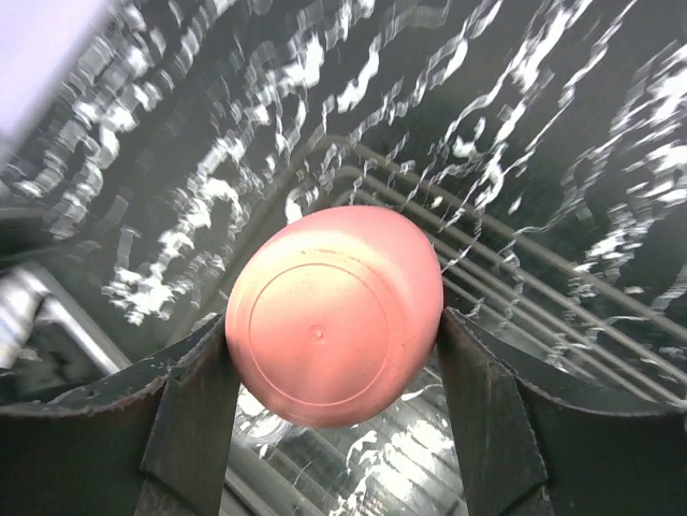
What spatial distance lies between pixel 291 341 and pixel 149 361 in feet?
0.117

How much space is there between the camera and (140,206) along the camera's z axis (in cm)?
41.2

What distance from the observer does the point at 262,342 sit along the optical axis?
0.116 m

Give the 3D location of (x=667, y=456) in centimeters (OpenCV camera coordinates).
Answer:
(3.4, 2.0, 4.4)

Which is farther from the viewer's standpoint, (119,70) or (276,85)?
(119,70)

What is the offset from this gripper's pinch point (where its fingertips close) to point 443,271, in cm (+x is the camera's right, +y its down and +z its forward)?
(7.8, -1.2, 18.5)

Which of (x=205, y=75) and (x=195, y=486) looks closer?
(x=195, y=486)

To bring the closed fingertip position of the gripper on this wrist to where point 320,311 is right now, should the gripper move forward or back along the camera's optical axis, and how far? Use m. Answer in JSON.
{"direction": "back", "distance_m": 0.036}

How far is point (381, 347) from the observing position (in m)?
0.113

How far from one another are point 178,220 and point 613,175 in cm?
37.2

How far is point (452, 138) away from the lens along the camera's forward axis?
346mm

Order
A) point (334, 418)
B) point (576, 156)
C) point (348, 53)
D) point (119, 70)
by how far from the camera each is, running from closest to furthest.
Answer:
point (334, 418) < point (576, 156) < point (348, 53) < point (119, 70)

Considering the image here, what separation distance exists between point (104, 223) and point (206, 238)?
0.119 meters

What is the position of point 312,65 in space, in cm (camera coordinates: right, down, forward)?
(-3.2, -18.1, 38.4)

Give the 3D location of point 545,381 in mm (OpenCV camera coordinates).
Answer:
(39, 23, 82)

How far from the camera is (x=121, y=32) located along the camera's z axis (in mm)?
444

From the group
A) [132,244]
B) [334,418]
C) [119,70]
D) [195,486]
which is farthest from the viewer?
[119,70]

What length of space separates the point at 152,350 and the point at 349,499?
219 millimetres

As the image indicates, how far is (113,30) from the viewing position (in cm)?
44.7

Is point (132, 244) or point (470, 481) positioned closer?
point (470, 481)

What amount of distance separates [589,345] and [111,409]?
32.2 cm

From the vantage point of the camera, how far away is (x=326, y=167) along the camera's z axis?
369mm

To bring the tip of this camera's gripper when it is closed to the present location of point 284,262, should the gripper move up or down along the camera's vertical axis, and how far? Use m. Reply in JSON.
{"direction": "up", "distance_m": 0.019}

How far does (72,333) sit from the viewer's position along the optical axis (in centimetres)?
40.7

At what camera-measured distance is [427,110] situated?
353 millimetres

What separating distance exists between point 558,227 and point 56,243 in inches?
18.79

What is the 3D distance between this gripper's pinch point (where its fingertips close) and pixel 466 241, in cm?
21.0
